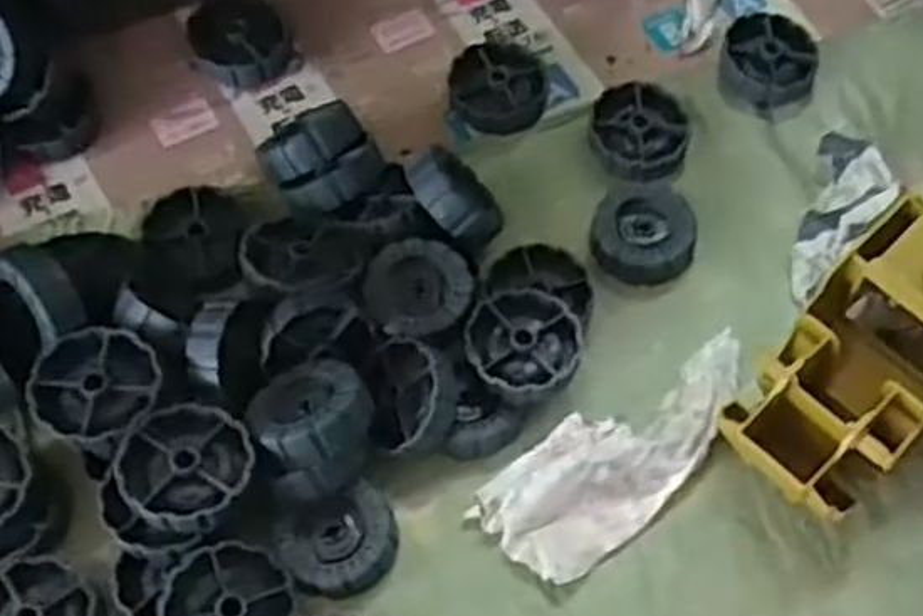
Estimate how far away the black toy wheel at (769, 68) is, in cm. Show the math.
Edge pixels: (766, 11), (766, 113)
Real span ≈ 4.2 cm
Apparent span = 113 - 11 = 102 px
Focal length ≈ 1120 px
Depth = focal length · real span / apparent span = 1120 · 4.2 / 102 = 46.1 cm
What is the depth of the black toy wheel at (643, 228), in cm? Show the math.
Edge pixels: (589, 234), (697, 234)
Real span ≈ 4.1 cm
Apparent span = 697 - 589 = 108 px
Depth = focal length · real span / apparent span = 1120 · 4.1 / 108 = 42.5 cm
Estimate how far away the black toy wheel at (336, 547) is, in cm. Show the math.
Edge pixels: (284, 567), (397, 521)
Real span ≈ 3.9 cm
Apparent span = √((397 - 284)² + (567 - 521)²) = 122 px
Depth = focal length · real span / apparent span = 1120 · 3.9 / 122 = 35.8 cm
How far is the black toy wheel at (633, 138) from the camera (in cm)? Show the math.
Edge pixels: (588, 130), (690, 130)
Real span ≈ 4.0 cm
Apparent span = 690 - 588 = 102 px
Depth = focal length · real span / apparent span = 1120 · 4.0 / 102 = 43.9 cm
